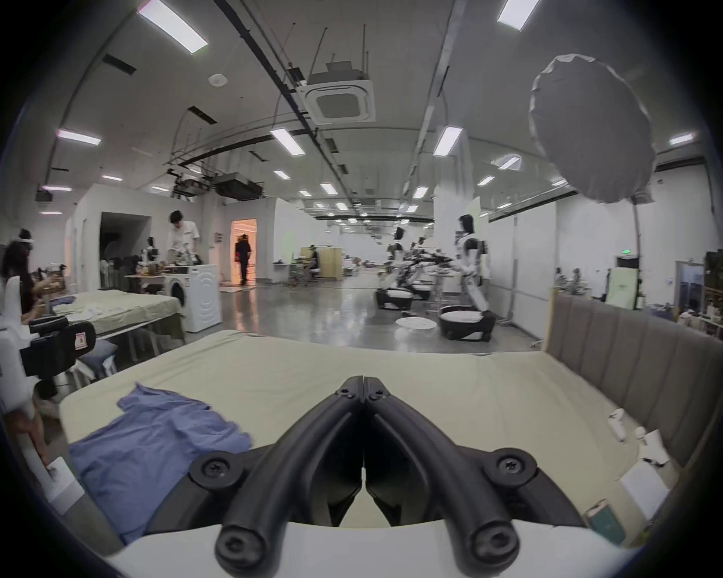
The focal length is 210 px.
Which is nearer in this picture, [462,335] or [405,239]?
[462,335]

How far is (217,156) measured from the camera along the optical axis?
5404 mm

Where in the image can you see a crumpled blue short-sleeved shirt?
(157, 441)

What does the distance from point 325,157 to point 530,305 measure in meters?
5.73

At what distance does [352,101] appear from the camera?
2336mm

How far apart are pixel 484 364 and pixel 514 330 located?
256.9 cm

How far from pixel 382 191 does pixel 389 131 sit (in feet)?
9.36

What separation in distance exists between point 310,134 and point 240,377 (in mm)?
4808

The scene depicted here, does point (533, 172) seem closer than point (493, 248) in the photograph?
No

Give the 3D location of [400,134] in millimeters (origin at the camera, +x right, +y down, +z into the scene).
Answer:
(1294, -5075, 5769)

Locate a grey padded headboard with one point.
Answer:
(626,351)

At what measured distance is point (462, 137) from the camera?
17.001 ft

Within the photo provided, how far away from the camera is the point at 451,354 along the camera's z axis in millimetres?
1010

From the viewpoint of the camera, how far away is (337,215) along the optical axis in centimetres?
825.2

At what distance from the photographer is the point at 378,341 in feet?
8.20

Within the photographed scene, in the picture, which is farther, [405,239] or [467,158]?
[467,158]

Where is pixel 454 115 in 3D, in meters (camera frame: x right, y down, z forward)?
(2.631, -4.930, 4.371)

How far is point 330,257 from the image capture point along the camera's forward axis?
7.83 metres

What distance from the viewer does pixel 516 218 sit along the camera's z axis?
8.915ft
